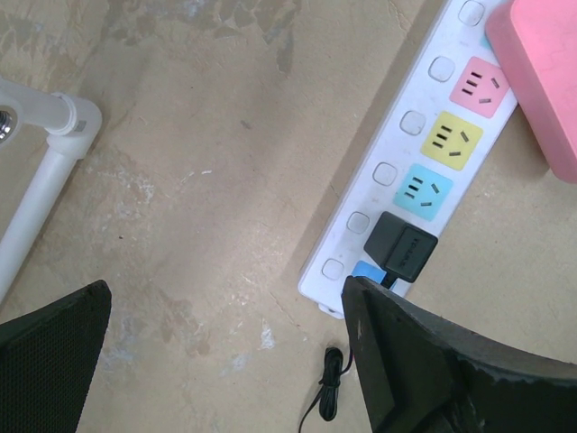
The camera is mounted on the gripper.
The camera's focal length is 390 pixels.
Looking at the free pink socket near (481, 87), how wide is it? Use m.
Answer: I'd estimate 0.034m.
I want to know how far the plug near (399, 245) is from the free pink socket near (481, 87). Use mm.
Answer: Best guess: 133mm.
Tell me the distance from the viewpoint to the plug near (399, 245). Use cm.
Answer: Approximately 24.9cm.
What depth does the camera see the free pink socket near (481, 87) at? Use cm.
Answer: Approximately 27.5cm.
